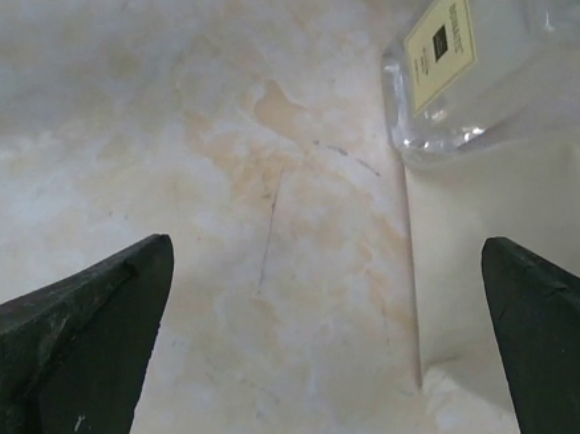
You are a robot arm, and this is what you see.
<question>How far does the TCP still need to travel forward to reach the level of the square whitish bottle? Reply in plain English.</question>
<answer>In the pointing direction, the distance still to close between the jaws and the square whitish bottle is 10.7 cm.</answer>
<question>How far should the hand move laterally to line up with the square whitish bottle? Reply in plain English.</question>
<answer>For the fingers to line up with the square whitish bottle, the hand should shift 7.9 cm to the right.</answer>
